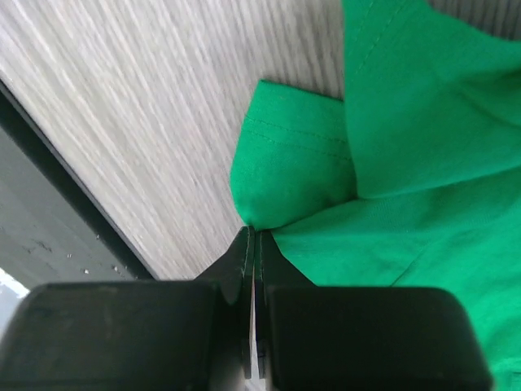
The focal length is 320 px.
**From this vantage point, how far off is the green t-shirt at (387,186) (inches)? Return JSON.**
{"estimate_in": 4.9}

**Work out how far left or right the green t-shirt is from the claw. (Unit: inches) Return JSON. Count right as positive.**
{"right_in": 2.1}

